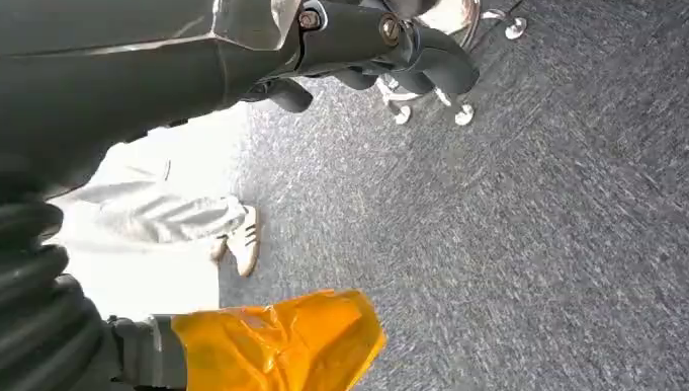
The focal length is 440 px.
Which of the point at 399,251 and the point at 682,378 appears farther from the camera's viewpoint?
the point at 399,251

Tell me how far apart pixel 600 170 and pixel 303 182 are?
35.55 inches

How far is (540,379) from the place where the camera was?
64.0cm

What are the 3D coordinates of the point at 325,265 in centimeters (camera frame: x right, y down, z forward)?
(-5.0, 18.7, 116.1)

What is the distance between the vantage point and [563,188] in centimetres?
70.3

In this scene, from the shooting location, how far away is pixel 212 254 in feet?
5.46

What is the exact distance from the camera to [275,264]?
53.88 inches

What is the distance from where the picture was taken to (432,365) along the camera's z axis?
80.4cm

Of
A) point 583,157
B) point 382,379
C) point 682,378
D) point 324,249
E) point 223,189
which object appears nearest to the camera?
point 682,378

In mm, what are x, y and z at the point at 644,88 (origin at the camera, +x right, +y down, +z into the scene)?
(466, -166, 643)

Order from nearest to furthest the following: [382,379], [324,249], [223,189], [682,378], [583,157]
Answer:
[682,378] → [583,157] → [382,379] → [324,249] → [223,189]

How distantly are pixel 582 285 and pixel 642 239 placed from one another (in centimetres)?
10.7

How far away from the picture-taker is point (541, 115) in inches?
30.50

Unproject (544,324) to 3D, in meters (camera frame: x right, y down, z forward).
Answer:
(0.313, 0.202, 0.660)

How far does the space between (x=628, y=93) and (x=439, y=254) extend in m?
0.44

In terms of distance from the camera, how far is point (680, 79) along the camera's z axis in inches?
23.90

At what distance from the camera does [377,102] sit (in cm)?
120.3

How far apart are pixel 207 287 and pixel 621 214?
1377 millimetres

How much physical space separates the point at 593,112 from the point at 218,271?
4.559ft

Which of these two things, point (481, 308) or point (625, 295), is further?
point (481, 308)

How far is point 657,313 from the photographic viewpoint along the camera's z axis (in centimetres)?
54.7

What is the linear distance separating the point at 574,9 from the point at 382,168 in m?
0.53

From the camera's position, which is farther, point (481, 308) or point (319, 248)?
point (319, 248)
